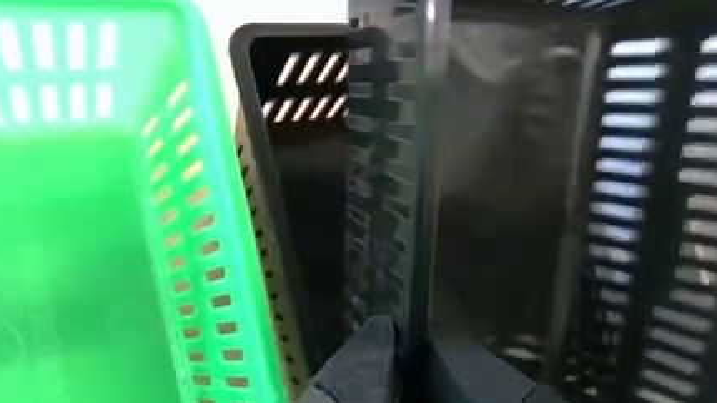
Query: left/right distance from the fingertips to the black basket located at 571,77
(A) left 0.055m
(B) right 0.055m
Result: (B) right 0.055m
Query: Compute the lateral displacement of the green basket located at 50,313 from the center of the fingertips.
(A) right 0.104m
(B) left 0.104m
Result: (B) left 0.104m
Query: Depth to the black basket located at 571,77, please.
(A) 0.172m
(B) 0.270m
(C) 0.663m
(D) 0.423m
Result: (A) 0.172m
Query: How much more must the gripper move forward for its fingers to be level with the green basket located at 50,313?
(A) 0.033m
(B) 0.023m
(C) 0.017m
(D) 0.046m
Result: (D) 0.046m
Query: What's the end-effector-frame vertical offset between the gripper's line and the black basket located at 571,77?
(A) down 0.049m
(B) up 0.049m
Result: (B) up 0.049m
